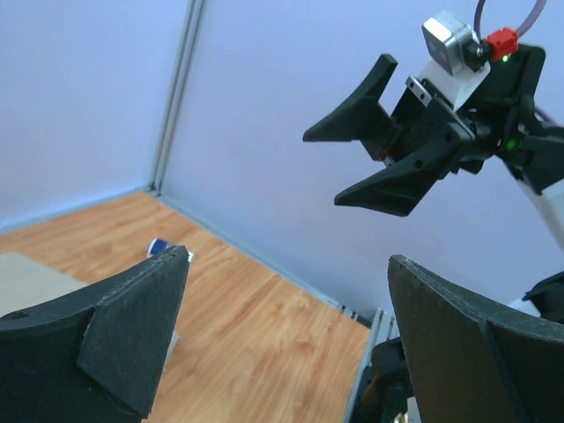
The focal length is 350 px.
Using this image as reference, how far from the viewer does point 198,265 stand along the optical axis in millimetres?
776

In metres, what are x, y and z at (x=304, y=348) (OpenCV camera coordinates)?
(0.034, 0.265, 0.680)

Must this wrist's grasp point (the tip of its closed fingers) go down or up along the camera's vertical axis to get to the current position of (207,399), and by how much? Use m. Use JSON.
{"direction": "down", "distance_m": 0.264}

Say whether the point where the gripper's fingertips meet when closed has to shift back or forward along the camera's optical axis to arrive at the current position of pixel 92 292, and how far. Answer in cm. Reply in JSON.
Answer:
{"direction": "back", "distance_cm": 5.8}

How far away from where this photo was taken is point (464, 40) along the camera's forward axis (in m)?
0.280

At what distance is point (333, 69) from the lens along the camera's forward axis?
0.760 meters

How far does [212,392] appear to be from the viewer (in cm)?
53.3

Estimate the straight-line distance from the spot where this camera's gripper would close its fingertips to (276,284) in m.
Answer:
0.692

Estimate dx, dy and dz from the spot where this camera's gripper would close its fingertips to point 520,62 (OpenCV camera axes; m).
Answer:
(0.227, -0.167, 0.181)

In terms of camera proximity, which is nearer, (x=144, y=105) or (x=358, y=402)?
(x=358, y=402)

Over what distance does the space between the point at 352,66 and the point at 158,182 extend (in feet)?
2.105

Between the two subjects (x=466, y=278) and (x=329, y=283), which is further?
(x=329, y=283)

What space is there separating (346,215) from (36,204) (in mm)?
689

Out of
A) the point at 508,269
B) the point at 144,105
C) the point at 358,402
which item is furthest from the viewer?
the point at 144,105

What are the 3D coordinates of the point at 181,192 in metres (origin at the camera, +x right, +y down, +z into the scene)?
(-0.315, -0.066, 1.021)

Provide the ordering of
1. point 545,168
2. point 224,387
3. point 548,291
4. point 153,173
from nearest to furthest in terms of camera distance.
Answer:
point 545,168 → point 548,291 → point 224,387 → point 153,173

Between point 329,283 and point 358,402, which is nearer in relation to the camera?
point 358,402

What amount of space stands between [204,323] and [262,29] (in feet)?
2.161

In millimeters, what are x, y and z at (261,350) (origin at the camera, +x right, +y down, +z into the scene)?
(-49, 252, 639)

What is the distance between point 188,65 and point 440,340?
3.094 feet

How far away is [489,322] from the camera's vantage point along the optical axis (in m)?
0.077

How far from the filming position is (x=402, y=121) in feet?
1.199

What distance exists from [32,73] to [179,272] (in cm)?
66.1

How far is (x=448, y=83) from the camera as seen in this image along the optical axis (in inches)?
12.41

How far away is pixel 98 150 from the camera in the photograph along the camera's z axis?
2.622ft

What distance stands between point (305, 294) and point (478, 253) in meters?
0.402

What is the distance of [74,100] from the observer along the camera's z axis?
2.249ft
